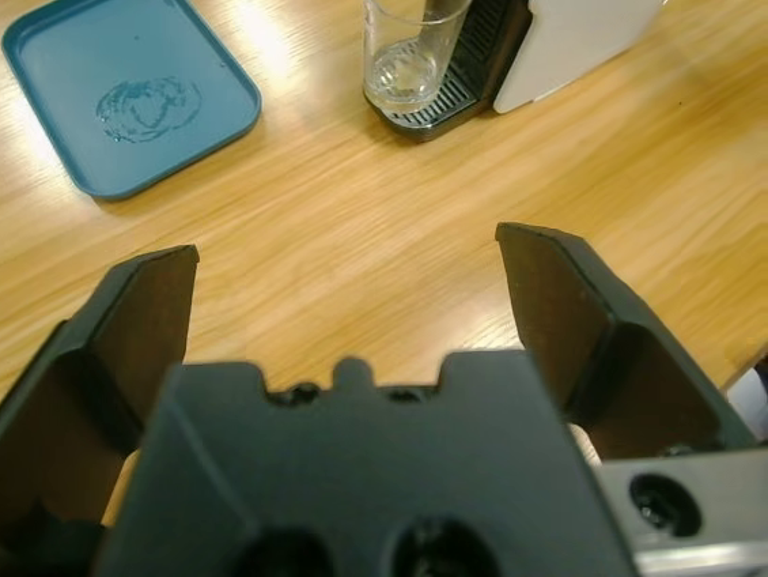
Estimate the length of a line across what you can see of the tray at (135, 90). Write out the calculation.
Physical size ≈ 17.2 cm
Opposite edges: (43, 124), (211, 32)
Apparent size = sqrt((211 - 43)^2 + (124 - 32)^2) = 192 px
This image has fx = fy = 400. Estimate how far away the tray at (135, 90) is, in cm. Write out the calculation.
Distance from the camera = focal length * physical size / apparent size = 400 * 17.2 / 192 = 35.8 cm
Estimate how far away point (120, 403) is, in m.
0.08
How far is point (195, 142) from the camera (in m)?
0.35
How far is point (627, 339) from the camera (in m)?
0.07
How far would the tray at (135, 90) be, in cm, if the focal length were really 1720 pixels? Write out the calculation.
Distance from the camera = focal length * physical size / apparent size = 1720 * 17.2 / 192 = 154.1 cm
